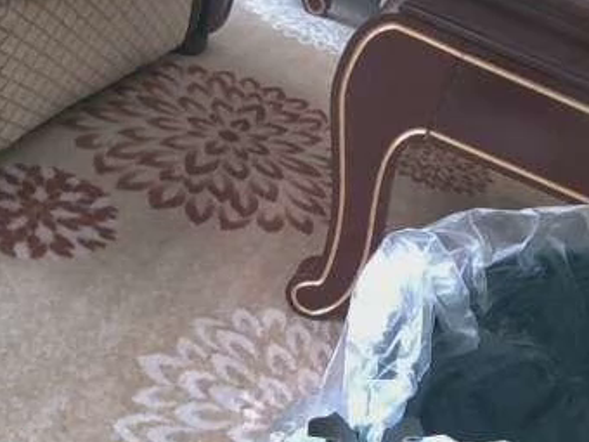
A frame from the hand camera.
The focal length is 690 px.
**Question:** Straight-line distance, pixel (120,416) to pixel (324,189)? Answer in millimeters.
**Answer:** 588

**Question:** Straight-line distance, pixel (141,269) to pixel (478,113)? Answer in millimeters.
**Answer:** 462

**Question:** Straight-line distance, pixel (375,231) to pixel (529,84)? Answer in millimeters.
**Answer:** 247

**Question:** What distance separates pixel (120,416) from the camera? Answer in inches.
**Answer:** 27.6

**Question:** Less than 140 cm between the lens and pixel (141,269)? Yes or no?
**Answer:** yes

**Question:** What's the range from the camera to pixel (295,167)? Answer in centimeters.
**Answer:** 121.9

